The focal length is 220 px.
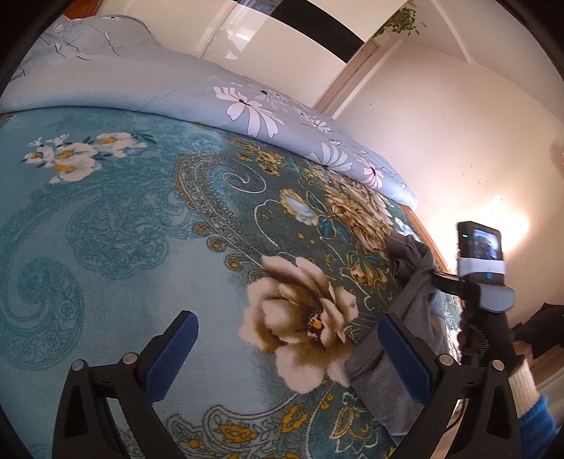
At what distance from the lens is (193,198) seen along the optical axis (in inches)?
9.61

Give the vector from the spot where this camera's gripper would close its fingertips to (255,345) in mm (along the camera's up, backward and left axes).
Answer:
(-48, -41, 26)

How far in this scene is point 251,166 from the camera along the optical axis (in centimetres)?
36.6

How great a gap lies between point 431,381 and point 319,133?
27.09 inches

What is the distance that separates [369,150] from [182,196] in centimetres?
97.5

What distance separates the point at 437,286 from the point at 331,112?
3448 millimetres

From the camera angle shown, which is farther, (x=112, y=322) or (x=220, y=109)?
(x=220, y=109)

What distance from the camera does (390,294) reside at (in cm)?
34.2

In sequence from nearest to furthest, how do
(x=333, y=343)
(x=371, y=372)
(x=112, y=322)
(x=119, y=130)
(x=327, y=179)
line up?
(x=112, y=322), (x=371, y=372), (x=333, y=343), (x=119, y=130), (x=327, y=179)

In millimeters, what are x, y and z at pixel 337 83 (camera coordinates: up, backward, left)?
(2550, -2568, -797)

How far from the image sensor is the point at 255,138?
17.75 inches

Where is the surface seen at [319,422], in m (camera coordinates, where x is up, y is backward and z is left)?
(-0.155, -0.148, -0.031)

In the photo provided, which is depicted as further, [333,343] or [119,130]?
[119,130]

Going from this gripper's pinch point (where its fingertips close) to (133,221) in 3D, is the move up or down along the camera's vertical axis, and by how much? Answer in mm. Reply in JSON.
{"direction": "up", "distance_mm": 63}

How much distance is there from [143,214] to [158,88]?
323 mm

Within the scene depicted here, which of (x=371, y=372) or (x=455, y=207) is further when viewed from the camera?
(x=455, y=207)

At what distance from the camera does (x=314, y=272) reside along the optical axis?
0.898 feet

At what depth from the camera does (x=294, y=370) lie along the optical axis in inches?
6.82

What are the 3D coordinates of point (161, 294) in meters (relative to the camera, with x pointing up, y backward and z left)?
(-0.037, -0.156, 0.103)

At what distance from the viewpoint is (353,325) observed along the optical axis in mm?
250

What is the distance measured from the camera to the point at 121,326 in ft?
0.40

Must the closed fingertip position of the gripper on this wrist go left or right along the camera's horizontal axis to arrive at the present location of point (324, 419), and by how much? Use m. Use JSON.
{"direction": "right", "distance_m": 0.036}

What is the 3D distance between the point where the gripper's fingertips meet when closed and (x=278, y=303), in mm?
86

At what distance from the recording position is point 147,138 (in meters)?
0.27

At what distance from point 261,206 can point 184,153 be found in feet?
0.51

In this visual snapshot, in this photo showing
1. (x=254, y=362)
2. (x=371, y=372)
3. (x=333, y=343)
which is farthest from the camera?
(x=333, y=343)

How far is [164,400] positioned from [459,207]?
2.15 metres
